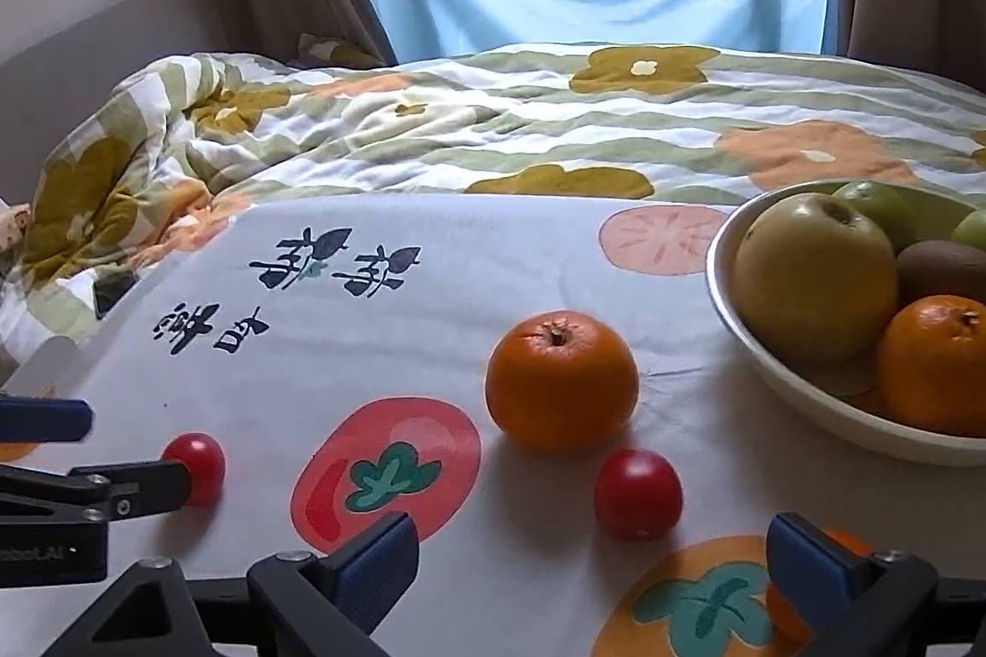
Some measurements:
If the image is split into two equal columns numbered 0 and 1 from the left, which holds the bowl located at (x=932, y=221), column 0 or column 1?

column 1

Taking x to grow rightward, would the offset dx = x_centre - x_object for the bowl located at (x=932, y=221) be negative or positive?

negative

